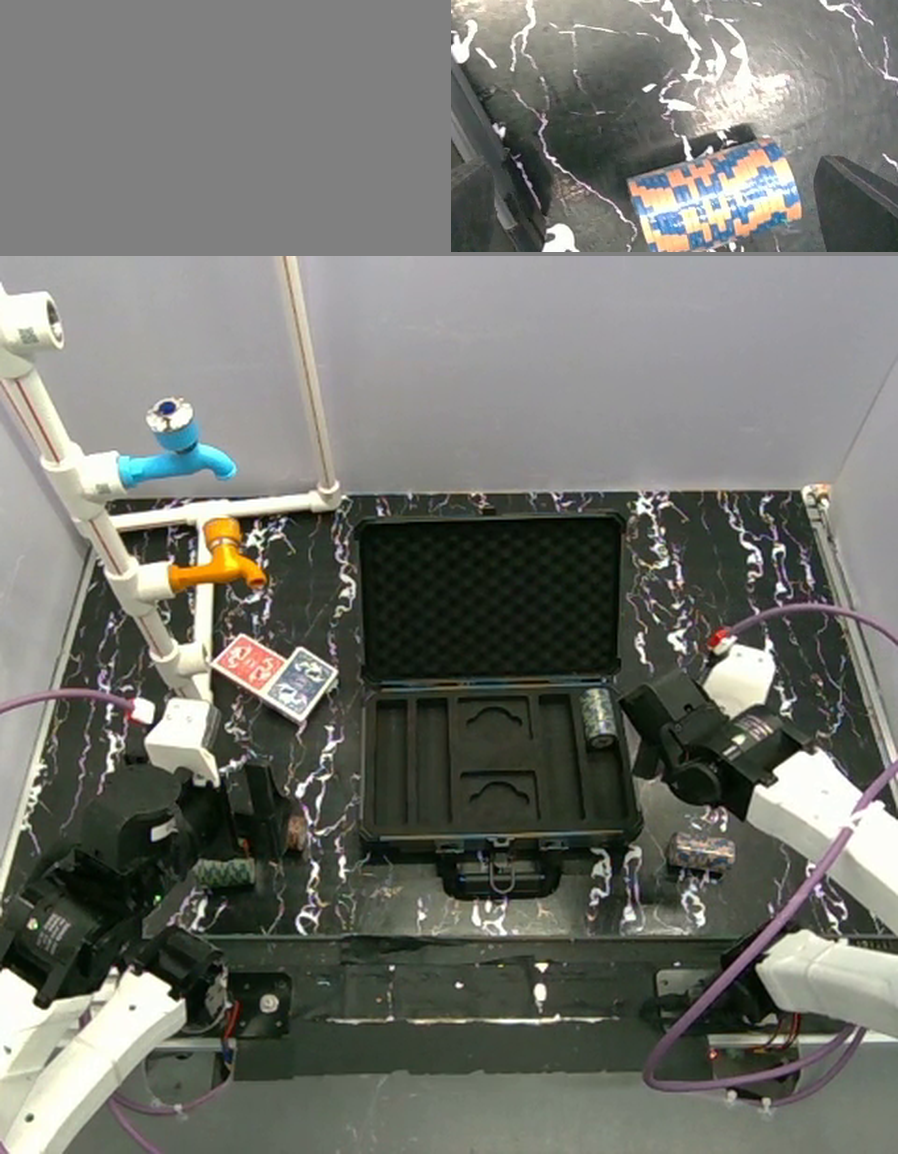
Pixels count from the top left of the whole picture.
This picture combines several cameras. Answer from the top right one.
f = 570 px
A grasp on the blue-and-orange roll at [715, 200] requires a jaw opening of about 0.04 m.
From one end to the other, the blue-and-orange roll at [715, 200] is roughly 0.07 m.
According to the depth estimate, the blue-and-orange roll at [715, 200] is 0.24 m from the camera.
